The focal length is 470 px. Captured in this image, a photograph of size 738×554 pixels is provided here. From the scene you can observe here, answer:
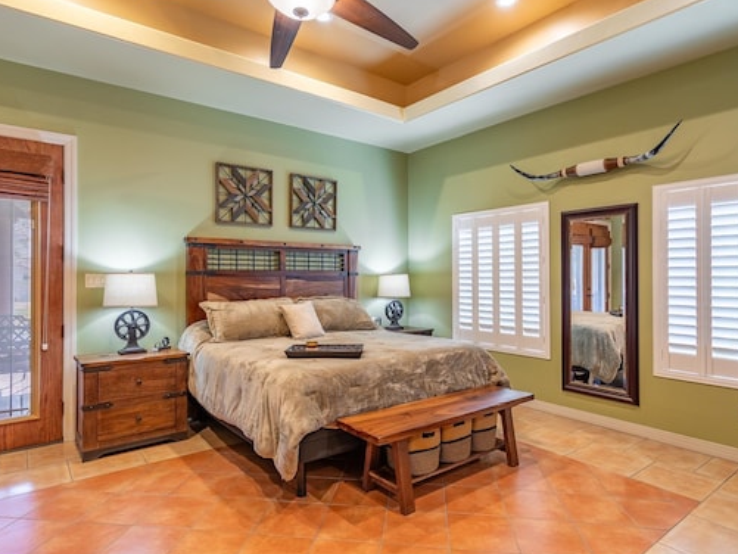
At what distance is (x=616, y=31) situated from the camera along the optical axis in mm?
3198

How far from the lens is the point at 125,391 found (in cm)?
346

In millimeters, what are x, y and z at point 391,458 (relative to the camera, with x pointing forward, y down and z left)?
(2861, 1113, -134)

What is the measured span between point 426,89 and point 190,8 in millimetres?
2404

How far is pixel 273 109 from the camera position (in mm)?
4537

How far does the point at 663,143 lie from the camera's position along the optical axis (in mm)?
3617

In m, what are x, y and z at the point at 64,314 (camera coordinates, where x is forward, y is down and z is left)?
(3.72, 0.30, 2.44)

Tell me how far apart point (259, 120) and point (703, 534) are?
186 inches

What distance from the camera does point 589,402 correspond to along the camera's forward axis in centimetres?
418

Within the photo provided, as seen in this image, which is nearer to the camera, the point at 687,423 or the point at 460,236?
the point at 687,423

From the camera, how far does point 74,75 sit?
12.3 feet

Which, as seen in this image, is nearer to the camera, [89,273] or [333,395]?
[333,395]

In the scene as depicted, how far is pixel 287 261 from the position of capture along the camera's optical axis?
4.92 m

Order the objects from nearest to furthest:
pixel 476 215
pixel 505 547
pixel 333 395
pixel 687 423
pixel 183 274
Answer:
1. pixel 505 547
2. pixel 333 395
3. pixel 687 423
4. pixel 183 274
5. pixel 476 215

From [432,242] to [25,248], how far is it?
403cm

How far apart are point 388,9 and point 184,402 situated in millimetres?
3538

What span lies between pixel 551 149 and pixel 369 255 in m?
2.33

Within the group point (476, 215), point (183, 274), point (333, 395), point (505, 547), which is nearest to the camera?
point (505, 547)

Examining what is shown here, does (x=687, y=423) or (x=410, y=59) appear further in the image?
(x=410, y=59)

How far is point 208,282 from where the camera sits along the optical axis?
4.36 m

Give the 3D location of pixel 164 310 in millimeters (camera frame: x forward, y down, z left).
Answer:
(4193, 297, 1844)

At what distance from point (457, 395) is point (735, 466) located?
1973 mm

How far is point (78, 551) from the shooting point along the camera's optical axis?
2258 millimetres
